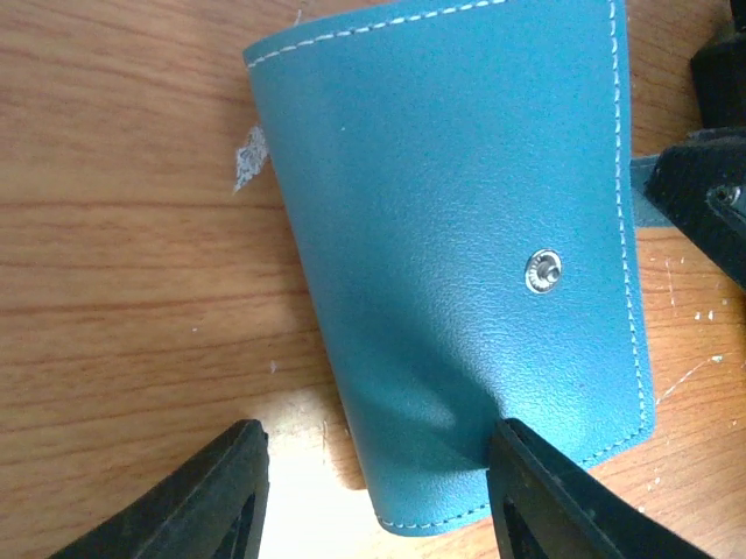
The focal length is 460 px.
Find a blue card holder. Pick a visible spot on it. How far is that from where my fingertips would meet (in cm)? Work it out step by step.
Where the fingertips would meet: pixel (375, 447), depth ≈ 9.5 cm
Blue card holder: pixel (449, 139), depth ≈ 7.8 cm
Ahead = object depth − fingertip depth = 7.8 − 9.5 = -1.7 cm
Right of the fingertips ≈ 1.2 cm
Down from the fingertips ≈ -5.9 cm
Straight-line distance = √(ahead² + right² + down²) = √((-1.7)² + 1.2² + (-5.9)²) = 6.3 cm
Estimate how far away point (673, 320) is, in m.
0.19
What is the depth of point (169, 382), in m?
0.09
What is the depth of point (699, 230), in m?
0.11
